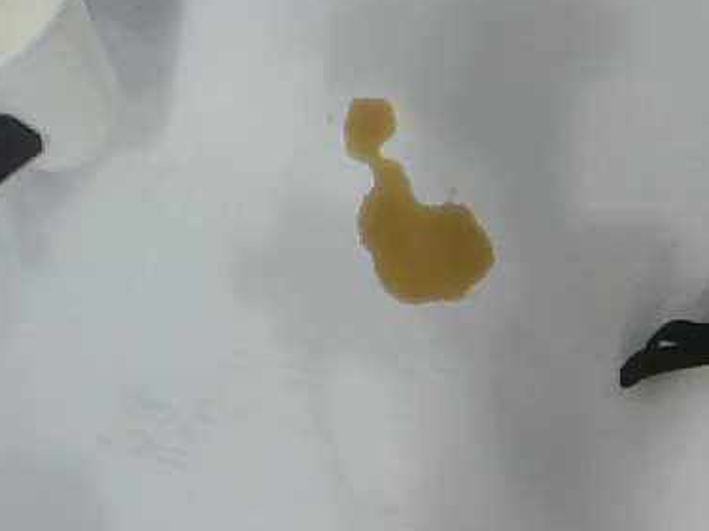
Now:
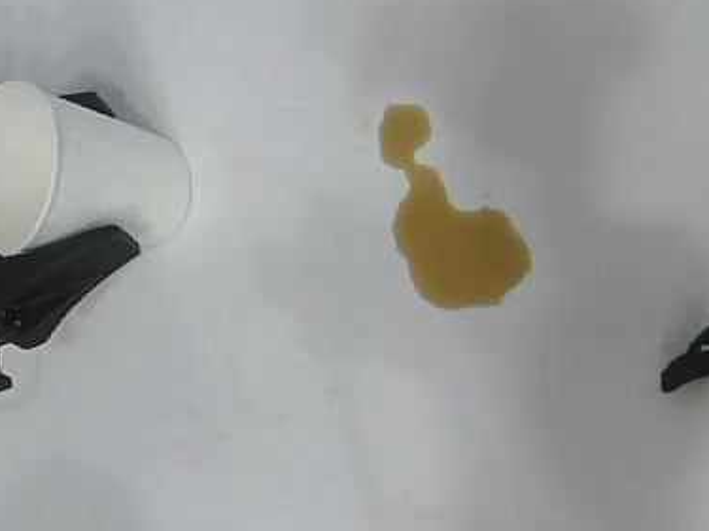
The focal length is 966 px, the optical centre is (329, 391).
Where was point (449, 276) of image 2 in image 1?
[412, 271]
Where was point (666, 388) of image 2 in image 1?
[624, 384]
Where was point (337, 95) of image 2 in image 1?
[303, 88]
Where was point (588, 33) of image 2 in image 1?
[552, 30]
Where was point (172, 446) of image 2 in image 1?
[135, 440]
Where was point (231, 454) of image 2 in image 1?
[194, 447]
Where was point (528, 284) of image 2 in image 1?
[490, 279]
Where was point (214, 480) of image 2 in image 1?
[177, 474]
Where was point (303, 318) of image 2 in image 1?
[267, 311]
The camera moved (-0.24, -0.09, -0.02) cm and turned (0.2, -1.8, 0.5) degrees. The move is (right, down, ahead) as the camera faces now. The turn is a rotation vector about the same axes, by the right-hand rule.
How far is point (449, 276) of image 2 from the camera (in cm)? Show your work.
Match in image 1: (412, 271)
Lens distortion: small
Corrected for the turn = (412, 271) rotated by (-0.2, 1.8, -0.5) degrees = (442, 273)
Parallax in x = 442 - 449 = -7 px, too small to triangulate
Depth ≈ 36.6 cm
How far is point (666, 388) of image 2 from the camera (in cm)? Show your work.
Match in image 1: (624, 384)
Lens distortion: small
Corrected for the turn = (624, 384) rotated by (-0.2, 1.8, -0.5) degrees = (657, 385)
Parallax in x = 657 - 666 = -9 px, too small to triangulate
Depth ≈ 30.7 cm
